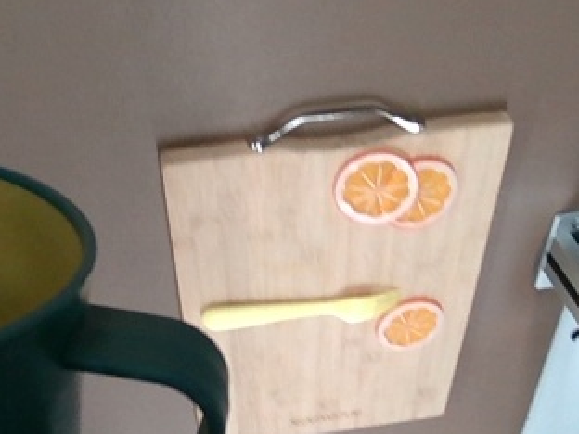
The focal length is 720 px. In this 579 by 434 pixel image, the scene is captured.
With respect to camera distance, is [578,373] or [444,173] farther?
[578,373]

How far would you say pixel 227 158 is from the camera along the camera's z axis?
47.3 cm

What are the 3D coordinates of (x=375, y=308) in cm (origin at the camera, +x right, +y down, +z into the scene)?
(6.8, 7.5, 58.0)

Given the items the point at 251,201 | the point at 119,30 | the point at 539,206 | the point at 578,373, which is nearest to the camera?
the point at 119,30

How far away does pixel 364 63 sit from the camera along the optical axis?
46.9cm

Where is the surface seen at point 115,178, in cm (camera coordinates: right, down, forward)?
(-11.7, -2.5, 48.3)

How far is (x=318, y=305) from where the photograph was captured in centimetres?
56.8

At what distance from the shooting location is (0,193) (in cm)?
13.6

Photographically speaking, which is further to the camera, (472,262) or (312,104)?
(472,262)

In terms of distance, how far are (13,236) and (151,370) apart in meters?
0.045

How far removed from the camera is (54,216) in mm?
129

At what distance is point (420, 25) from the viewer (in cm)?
46.0

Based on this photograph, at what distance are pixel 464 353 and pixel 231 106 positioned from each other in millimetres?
345

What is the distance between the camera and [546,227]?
585 millimetres

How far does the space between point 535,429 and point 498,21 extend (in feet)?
1.608

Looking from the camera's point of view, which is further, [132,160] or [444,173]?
[444,173]

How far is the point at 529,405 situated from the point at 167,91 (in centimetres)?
51.6

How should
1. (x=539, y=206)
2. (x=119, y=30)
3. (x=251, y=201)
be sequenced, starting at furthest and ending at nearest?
(x=539, y=206)
(x=251, y=201)
(x=119, y=30)

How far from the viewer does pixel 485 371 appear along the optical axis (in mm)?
696

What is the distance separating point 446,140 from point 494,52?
0.061 metres

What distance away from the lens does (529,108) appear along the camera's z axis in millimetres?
514

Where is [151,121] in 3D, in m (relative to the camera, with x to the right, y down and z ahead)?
(-0.089, -0.060, 0.462)

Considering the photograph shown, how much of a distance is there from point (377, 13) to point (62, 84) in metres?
0.195
